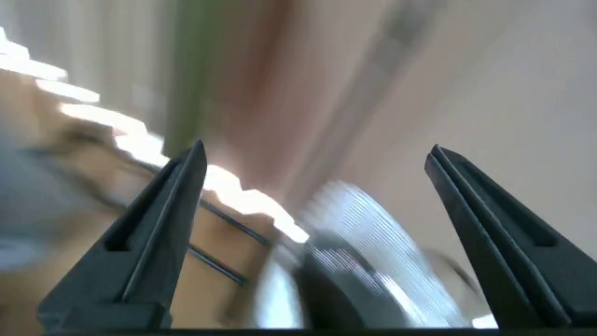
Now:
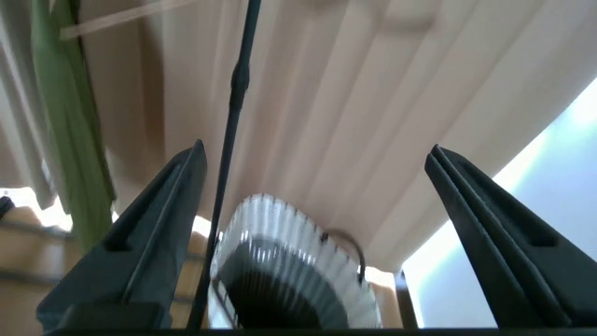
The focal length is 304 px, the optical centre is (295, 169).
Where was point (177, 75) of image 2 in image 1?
[315, 28]
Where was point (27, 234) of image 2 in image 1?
[116, 156]
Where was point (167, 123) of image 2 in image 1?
[282, 83]
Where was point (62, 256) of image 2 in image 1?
[138, 187]
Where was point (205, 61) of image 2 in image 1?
[353, 18]
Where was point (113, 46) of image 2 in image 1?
out of view
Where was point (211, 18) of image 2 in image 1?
out of view
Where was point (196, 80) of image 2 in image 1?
[333, 40]
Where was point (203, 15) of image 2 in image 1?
out of view
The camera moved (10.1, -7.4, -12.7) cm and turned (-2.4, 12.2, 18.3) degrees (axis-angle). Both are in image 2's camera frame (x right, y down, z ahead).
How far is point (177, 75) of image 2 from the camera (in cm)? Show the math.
Same point in image 1: (315, 28)
Lens distortion: small
With the camera's turn undone = (315, 28) rotated by (2.4, -12.2, -18.3) degrees = (201, 20)
Disparity in y = 20 − 75 = -55 px
Pixels from centre = 20 − 169 = -149 px
Depth = (focal length × move down − pixels from centre × move ahead) / disparity = (304 × (-7.4) − (-149) × (-12.7)) / (-55) = (-2249.6 − 1892.3) / (-55) = -4141.9 / (-55) = 75.3 cm
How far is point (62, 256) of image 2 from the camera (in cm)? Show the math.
Same point in image 1: (138, 187)
Lens distortion: small
With the camera's turn undone = (138, 187) rotated by (2.4, -12.2, -18.3) degrees = (61, 242)
Disparity in y = 242 − 256 = -14 px
Pixels from centre = 242 − 169 = 73 px
Depth = (focal length × move down − pixels from centre × move ahead) / disparity = (304 × (-7.4) − 73 × (-12.7)) / (-14) = (-2249.6 − (-927.1)) / (-14) = -1322.5 / (-14) = 94.5 cm
